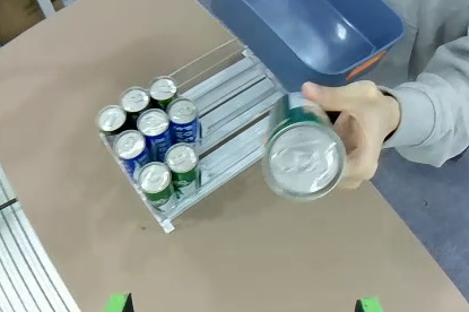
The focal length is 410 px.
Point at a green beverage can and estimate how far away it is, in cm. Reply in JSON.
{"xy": [303, 162], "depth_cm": 25.9}
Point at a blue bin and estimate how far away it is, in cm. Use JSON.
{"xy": [301, 11], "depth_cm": 64.6}
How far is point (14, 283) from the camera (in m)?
0.828
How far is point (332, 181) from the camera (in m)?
0.262
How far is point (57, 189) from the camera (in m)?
0.765
